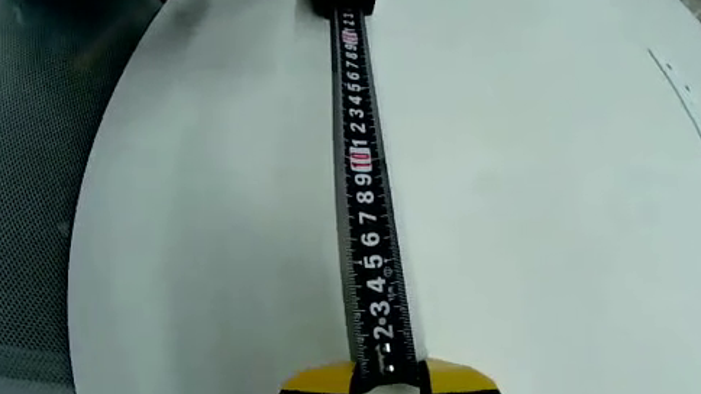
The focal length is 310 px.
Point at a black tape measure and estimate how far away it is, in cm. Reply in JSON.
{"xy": [374, 281], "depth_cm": 12.1}
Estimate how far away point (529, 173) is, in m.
0.16
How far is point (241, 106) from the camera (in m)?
0.17
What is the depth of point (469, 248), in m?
0.15
